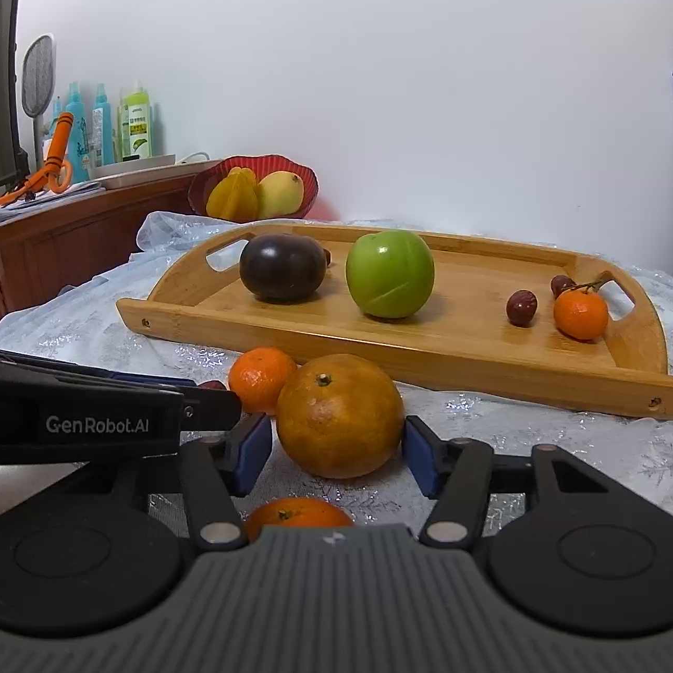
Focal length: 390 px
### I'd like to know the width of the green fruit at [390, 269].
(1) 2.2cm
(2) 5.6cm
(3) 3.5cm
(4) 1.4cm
2

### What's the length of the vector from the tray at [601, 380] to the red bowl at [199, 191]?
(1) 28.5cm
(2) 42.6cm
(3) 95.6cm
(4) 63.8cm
4

